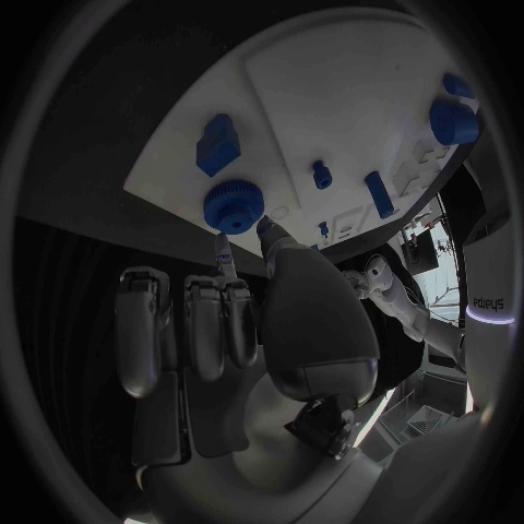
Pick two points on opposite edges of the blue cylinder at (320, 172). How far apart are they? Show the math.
True size ≈ 1.6 cm
Edge pixels: (316, 162), (326, 186)
Apparent size = √((326 − 316)² + (186 − 162)²) = 26 px
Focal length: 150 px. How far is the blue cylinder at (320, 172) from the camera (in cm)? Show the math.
Distance = focal length × true size / apparent size = 150 × 1.6 / 26 = 9.2 cm
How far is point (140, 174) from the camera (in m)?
0.081
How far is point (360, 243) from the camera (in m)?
0.466
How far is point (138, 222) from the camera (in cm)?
13.0
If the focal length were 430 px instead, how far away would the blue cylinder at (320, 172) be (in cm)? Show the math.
Distance = focal length × true size / apparent size = 430 × 1.6 / 26 = 26.5 cm
